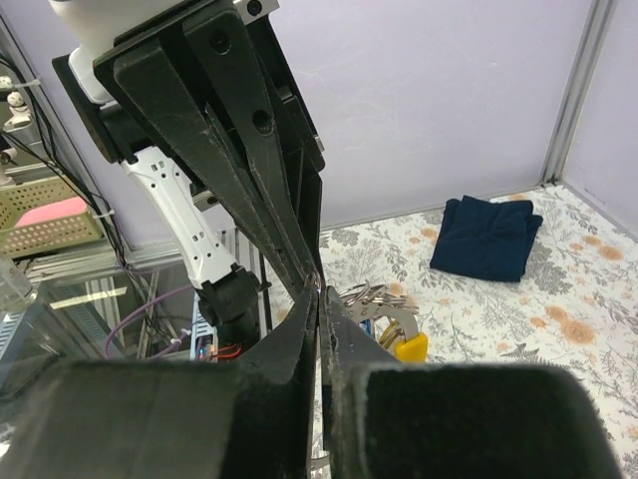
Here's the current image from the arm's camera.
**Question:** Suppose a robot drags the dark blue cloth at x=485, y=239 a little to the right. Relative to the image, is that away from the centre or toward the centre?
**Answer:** away from the centre

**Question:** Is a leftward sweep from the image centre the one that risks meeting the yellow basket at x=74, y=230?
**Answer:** yes

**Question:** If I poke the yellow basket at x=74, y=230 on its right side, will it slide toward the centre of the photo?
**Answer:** no

